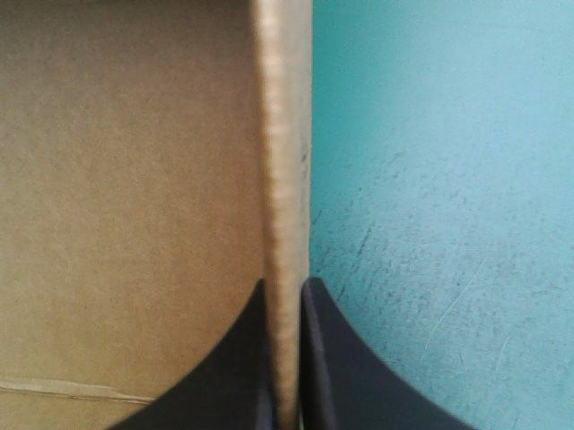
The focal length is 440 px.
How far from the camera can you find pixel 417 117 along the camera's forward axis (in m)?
0.413

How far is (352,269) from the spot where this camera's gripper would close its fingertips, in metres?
0.256

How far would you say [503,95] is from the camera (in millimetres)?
402

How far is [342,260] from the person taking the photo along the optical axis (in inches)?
14.79

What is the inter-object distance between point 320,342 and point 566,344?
307mm

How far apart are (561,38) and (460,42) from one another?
0.087 meters

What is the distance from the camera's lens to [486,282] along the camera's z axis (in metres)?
0.343

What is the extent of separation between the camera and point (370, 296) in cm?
35.9

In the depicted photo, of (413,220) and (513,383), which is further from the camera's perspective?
(413,220)

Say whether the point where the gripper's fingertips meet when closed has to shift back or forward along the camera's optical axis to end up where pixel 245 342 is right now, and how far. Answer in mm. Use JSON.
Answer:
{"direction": "back", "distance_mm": 37}

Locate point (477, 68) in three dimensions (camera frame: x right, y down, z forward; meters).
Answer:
(0.180, -0.118, 0.419)

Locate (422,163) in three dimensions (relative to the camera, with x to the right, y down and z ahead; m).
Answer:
(0.122, -0.027, 0.394)

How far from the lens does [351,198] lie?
396 millimetres

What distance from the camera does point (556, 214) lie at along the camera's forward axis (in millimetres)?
350

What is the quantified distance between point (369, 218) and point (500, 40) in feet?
0.708

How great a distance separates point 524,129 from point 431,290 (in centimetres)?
16.3

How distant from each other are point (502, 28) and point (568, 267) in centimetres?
23.6

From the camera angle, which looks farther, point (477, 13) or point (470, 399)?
point (477, 13)

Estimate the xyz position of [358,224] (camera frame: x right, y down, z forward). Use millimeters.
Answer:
(63, 26, 385)

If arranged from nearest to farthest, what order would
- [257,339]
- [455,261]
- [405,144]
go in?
[257,339]
[455,261]
[405,144]

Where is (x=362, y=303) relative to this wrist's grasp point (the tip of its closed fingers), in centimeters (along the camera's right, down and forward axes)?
(6.1, 5.6, 23.6)

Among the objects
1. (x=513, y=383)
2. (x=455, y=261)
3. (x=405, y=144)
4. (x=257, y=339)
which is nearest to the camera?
(x=257, y=339)

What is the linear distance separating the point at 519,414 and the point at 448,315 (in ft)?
0.250

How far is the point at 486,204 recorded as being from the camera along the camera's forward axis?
36.6 cm

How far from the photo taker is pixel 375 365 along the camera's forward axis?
0.258 feet

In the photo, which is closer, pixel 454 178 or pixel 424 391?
pixel 424 391

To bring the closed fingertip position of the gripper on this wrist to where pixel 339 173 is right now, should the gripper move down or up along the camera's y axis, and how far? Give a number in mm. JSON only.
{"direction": "up", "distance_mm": 52}
